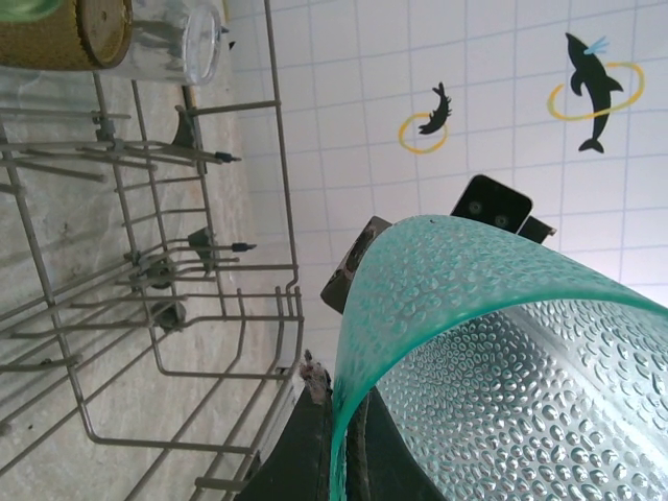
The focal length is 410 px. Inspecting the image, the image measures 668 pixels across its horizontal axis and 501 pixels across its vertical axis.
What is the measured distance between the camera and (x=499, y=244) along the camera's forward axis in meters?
0.10

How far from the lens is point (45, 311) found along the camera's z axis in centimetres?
28.4

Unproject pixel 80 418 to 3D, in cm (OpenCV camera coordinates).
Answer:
(-20.3, 13.3, 32.5)

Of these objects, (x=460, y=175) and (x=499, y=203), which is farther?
(x=460, y=175)

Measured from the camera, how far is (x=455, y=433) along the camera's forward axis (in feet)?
0.43

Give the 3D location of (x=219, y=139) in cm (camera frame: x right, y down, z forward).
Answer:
(-16.3, -16.3, 58.9)

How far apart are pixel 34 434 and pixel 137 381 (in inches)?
4.29

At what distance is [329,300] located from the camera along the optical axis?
0.26 metres

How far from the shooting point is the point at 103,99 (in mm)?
335

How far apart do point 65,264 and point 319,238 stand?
19.39 inches

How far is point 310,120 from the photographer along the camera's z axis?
0.72 meters

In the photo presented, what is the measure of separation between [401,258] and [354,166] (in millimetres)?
639

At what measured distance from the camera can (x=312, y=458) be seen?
0.06 meters

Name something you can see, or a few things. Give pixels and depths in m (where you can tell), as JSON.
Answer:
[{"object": "clear cup", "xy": [179, 43]}, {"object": "rack wires", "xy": [158, 293]}, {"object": "amber cup", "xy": [78, 31], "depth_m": 0.186}]

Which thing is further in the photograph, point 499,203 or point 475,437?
point 499,203

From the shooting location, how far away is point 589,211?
0.68 metres

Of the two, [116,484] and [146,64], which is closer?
[146,64]

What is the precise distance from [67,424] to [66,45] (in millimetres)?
272
